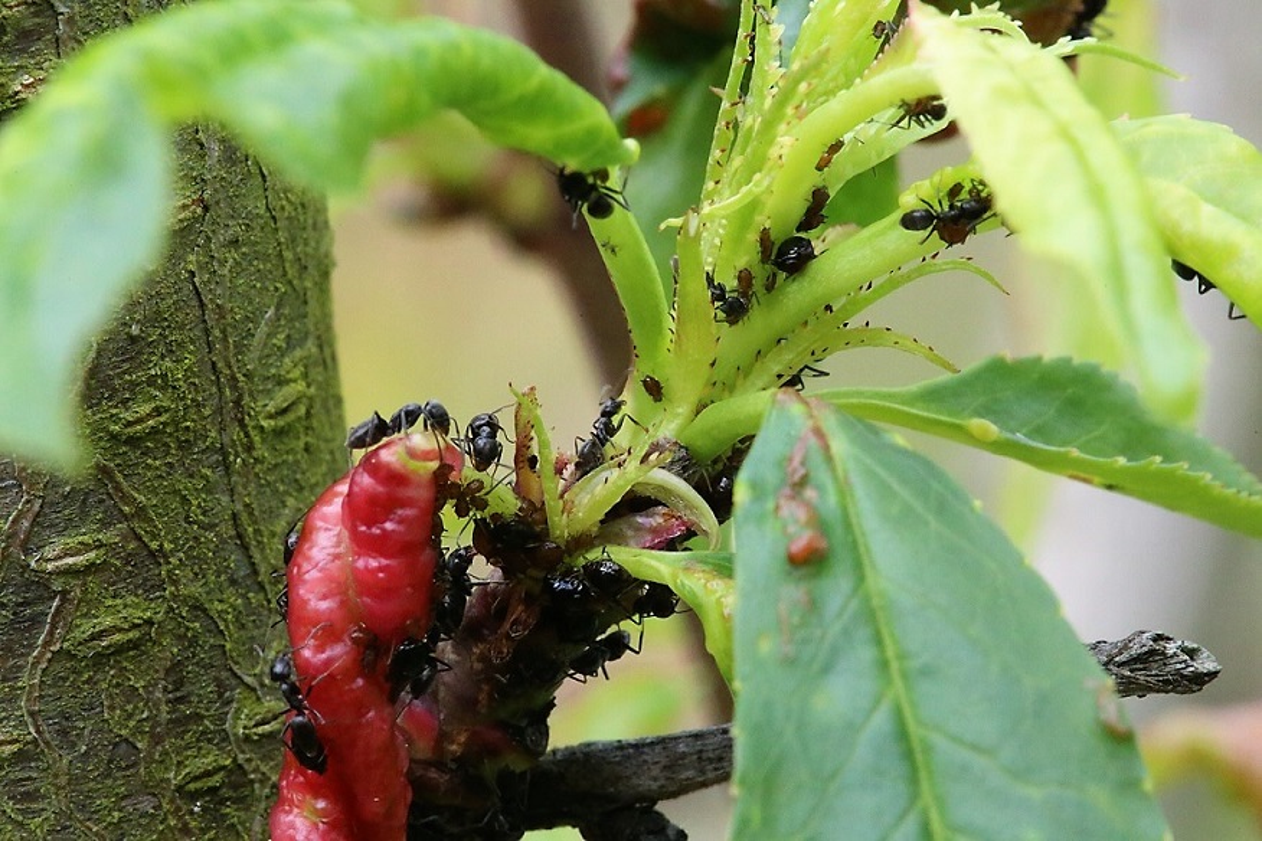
From this vantage point, how far off is the green leaf at pixel (693, 589)?
86mm
Given 50mm, is the tree branch at pixel (710, 752) nearer the camera than that?
No
how much behind the point at (36, 378) is the point at (183, 546)
36mm
Please tell me the depth of the black ant at pixel (300, 719) as seen from the camera.
92mm
Checking: how far is the twig at pixel (1156, 664) from my camera right now?
90mm
If I drew a straight line from the twig at pixel (1156, 664) to the green leaf at pixel (693, 589), how long would it be?
21mm
